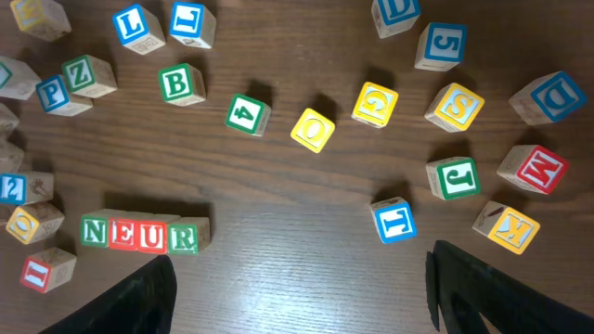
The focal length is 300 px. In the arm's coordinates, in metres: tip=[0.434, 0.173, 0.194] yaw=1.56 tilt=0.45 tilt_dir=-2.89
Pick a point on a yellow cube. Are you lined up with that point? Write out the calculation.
Yellow cube: pixel (312, 131)
Where the gripper would land: (320, 203)
Gap right in the image: about -0.006 m
Gap up in the image: about 0.065 m
Image right, in the arm's axes = (cos(yaw), sin(yaw)) = (cos(1.56), sin(1.56)) = (0.011, 1.000)
Image up, in the arm's axes = (-sin(yaw), cos(yaw)) = (-1.000, 0.011)
Move = gap right * image right + gap up * image up = -0.006 * (0.011, 1.000) + 0.065 * (-1.000, 0.011) = (-0.065, -0.005) m
Target = tip + move = (0.434, 0.173) + (-0.065, -0.005) = (0.369, 0.168) m
Length of the move = sqrt((-0.065)^2 + (-0.005)^2) = 0.065 m
Lined up (within 0.02 m)? 0.065 >= 0.02, so no
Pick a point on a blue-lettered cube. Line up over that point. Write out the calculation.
Blue-lettered cube: pixel (442, 41)
Where the gripper would land: (320, 203)
Gap right in the image: about 0.100 m
Gap up in the image: about 0.138 m
Image right, in the arm's axes = (cos(yaw), sin(yaw)) = (cos(1.56), sin(1.56)) = (0.011, 1.000)
Image up, in the arm's axes = (-sin(yaw), cos(yaw)) = (-1.000, 0.011)
Move = gap right * image right + gap up * image up = 0.100 * (0.011, 1.000) + 0.138 * (-1.000, 0.011) = (-0.137, 0.102) m
Target = tip + move = (0.434, 0.173) + (-0.137, 0.102) = (0.297, 0.275) m
Length of the move = sqrt((-0.137)^2 + 0.102^2) = 0.171 m
Already lined up (within 0.02 m)? 0.171 >= 0.02, so no
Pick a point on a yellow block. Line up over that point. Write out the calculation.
Yellow block: pixel (514, 230)
Where the gripper would land: (320, 203)
Gap right in the image: about 0.159 m
Gap up in the image: about -0.015 m
Image right, in the arm's axes = (cos(yaw), sin(yaw)) = (cos(1.56), sin(1.56)) = (0.011, 1.000)
Image up, in the arm's axes = (-sin(yaw), cos(yaw)) = (-1.000, 0.011)
Move = gap right * image right + gap up * image up = 0.159 * (0.011, 1.000) + (-0.015) * (-1.000, 0.011) = (0.017, 0.159) m
Target = tip + move = (0.434, 0.173) + (0.017, 0.159) = (0.451, 0.332) m
Length of the move = sqrt(0.017^2 + 0.159^2) = 0.160 m
Already lined up (within 0.02 m)? 0.160 >= 0.02, so no
